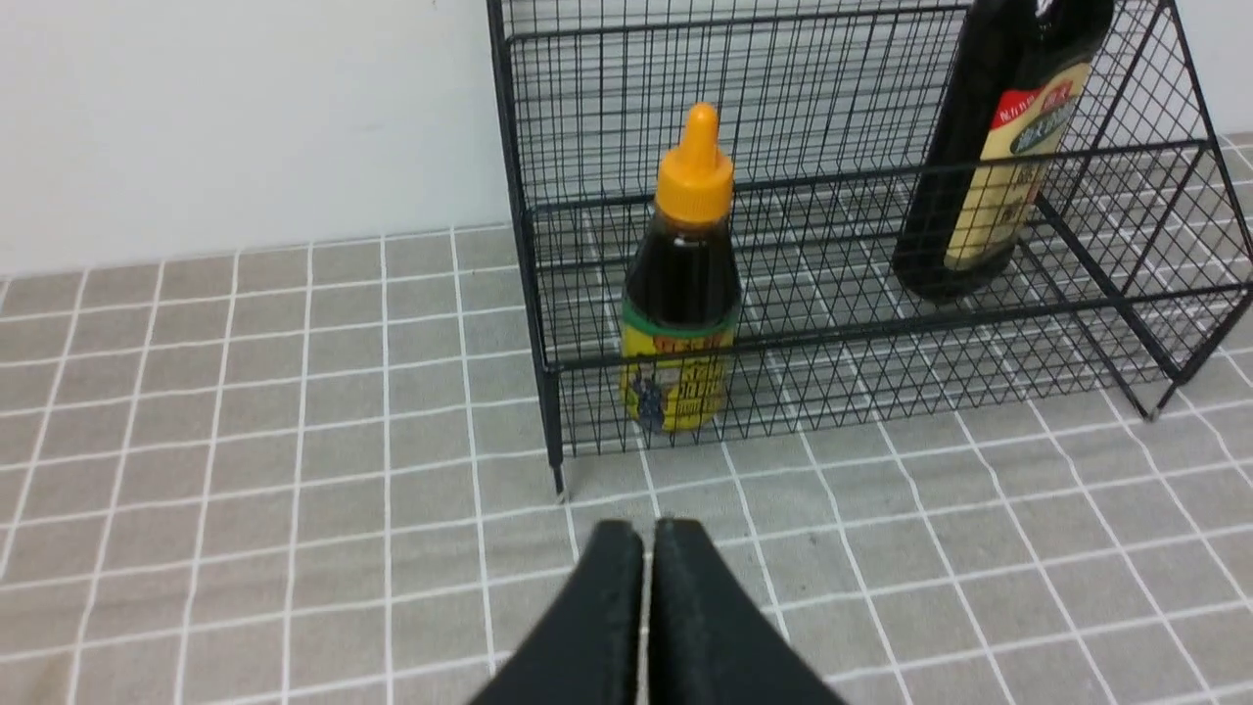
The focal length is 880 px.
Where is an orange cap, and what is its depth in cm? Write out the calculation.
Location: (698, 172)
Opposite edges: (692, 223), (699, 103)
Size in the image = √((699 − 692)² + (223 − 103)²) = 120 px
Real size ≈ 4.7 cm
Depth = focal length × real size ÷ size in the image = 880 × 4.7 ÷ 120 = 34.5 cm
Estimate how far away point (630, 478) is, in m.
0.492
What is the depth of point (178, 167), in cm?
54.5
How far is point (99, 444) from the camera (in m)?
0.496
